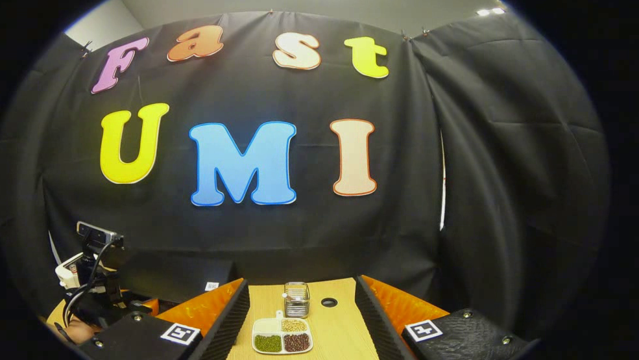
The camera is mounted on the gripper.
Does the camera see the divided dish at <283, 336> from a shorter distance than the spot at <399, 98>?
Yes.

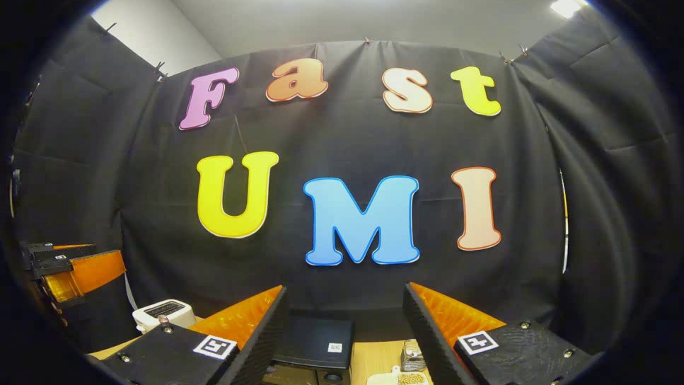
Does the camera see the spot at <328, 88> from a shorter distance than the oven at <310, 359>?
No.

